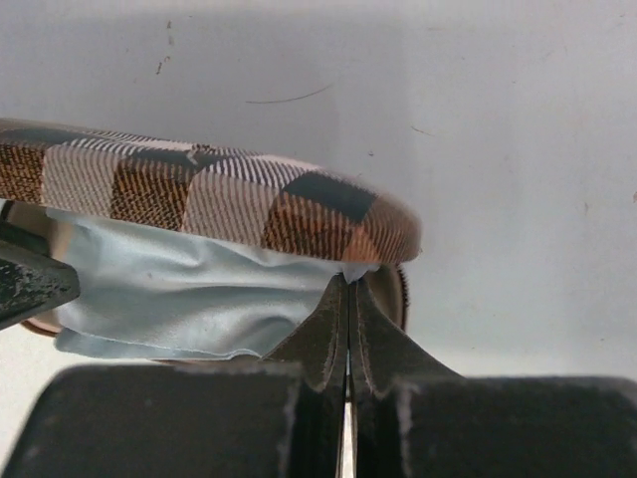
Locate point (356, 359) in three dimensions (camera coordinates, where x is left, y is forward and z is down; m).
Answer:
(-0.007, 0.081, 0.023)

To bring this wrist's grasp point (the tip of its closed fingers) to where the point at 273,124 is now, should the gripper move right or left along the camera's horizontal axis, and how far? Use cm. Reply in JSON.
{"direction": "left", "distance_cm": 2.7}

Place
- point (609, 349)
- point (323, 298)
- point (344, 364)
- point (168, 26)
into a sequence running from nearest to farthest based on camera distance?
point (344, 364) < point (323, 298) < point (609, 349) < point (168, 26)

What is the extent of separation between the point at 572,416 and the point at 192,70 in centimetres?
17.2

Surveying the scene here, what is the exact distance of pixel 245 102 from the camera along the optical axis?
16.4 cm

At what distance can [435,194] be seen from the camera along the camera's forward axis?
152mm

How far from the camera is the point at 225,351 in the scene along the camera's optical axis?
159 millimetres

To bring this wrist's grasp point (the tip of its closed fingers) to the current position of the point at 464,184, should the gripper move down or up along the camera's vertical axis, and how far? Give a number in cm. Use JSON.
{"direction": "up", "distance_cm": 3.6}

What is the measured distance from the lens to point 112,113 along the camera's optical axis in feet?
0.58

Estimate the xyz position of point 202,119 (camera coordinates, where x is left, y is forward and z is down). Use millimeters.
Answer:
(44, 169, -46)

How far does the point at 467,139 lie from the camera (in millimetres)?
148

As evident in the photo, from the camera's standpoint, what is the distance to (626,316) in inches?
5.58

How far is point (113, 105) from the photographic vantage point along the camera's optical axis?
177 mm

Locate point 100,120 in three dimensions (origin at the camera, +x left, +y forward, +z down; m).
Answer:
(0.087, 0.179, -0.047)

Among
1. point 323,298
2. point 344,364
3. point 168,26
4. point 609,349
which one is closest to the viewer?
point 344,364

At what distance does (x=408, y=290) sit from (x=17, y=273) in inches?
5.17

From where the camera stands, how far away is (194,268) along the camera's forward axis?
0.531 feet

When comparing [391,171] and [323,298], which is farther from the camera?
[391,171]

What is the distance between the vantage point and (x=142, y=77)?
0.17 meters

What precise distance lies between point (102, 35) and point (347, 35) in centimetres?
9.8

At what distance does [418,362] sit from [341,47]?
0.393ft

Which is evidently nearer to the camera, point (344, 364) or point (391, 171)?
point (344, 364)

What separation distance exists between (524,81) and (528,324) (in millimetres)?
86

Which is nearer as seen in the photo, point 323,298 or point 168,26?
point 323,298

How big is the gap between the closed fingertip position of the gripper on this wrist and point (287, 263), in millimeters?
23

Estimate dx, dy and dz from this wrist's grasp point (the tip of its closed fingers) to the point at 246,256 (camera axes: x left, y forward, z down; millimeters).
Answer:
(36, 7, -11)
